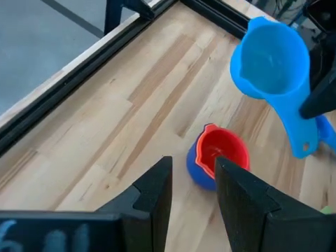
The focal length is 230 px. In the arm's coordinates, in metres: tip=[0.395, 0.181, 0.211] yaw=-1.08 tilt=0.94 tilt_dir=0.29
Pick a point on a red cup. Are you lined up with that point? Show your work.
Red cup: at (223, 150)
Where the gripper would land if lowered straight down: (138, 232)
Gap right in the picture: about 0.120 m
Gap up in the picture: about 0.120 m
Picture right, in the arm's axes = (cos(yaw), sin(yaw)) = (cos(-1.08), sin(-1.08)) = (0.471, -0.882)
Picture up, in the arm's axes = (-sin(yaw), cos(yaw)) = (0.882, 0.471)
Move = gap right * picture right + gap up * picture up = 0.120 * (0.471, -0.882) + 0.120 * (0.882, 0.471) = (0.162, -0.049) m
New position = tip + move = (0.395, 0.181) + (0.162, -0.049) = (0.557, 0.132) m
Distance to move = sqrt(0.162^2 + (-0.049)^2) = 0.169 m
Lined up (within 0.02 m)? 0.169 >= 0.02, so no
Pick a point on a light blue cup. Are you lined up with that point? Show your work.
Light blue cup: at (272, 58)
Where the gripper would land if lowered straight down: (138, 232)
Gap right in the picture: about 0.093 m
Gap up in the picture: about 0.133 m
Picture right, in the arm's axes = (cos(yaw), sin(yaw)) = (cos(-1.08), sin(-1.08)) = (0.471, -0.882)
Picture up, in the arm's axes = (-sin(yaw), cos(yaw)) = (0.882, 0.471)
Move = gap right * picture right + gap up * picture up = 0.093 * (0.471, -0.882) + 0.133 * (0.882, 0.471) = (0.161, -0.019) m
New position = tip + move = (0.395, 0.181) + (0.161, -0.019) = (0.556, 0.162) m
Distance to move = sqrt(0.161^2 + (-0.019)^2) = 0.162 m
Lined up (within 0.02 m)? 0.162 >= 0.02, so no
